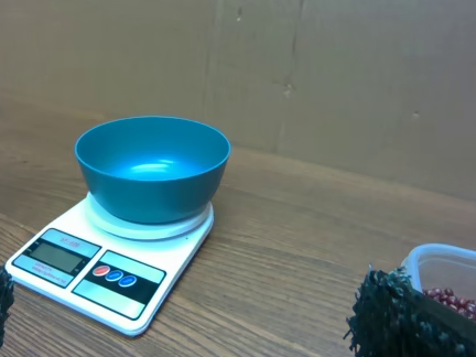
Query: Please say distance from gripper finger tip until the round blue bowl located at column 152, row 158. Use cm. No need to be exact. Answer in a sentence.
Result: The Euclidean distance from the gripper fingertips to the round blue bowl located at column 152, row 158 is 38cm.
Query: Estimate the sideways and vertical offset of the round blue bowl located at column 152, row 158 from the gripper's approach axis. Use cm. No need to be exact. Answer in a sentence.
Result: To center the round blue bowl located at column 152, row 158 on the tool axis, the gripper moves 5cm left and 12cm down.
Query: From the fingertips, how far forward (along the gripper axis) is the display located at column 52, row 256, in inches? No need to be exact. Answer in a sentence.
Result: Depth-wise, along the approach, the display located at column 52, row 256 lies in front of the fingers by 8in.
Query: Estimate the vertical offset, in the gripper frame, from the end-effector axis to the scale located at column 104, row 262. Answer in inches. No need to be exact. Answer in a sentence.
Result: The TCP, moving up or down in the end effector's frame to center on the scale located at column 104, row 262, needs to go 6in down.
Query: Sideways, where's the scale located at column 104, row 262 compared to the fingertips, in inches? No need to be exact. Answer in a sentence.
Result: To be in line with the scale located at column 104, row 262, the fingertips should slide 3in left.
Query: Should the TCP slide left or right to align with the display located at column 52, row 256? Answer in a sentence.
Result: Relative to the end effector, the display located at column 52, row 256 falls on the left.
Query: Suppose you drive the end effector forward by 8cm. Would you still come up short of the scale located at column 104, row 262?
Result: yep
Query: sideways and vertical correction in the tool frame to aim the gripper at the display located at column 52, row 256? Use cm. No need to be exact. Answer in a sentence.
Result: Aligning the claw with the display located at column 52, row 256 in gripper coordinates takes 13cm left and 16cm down.
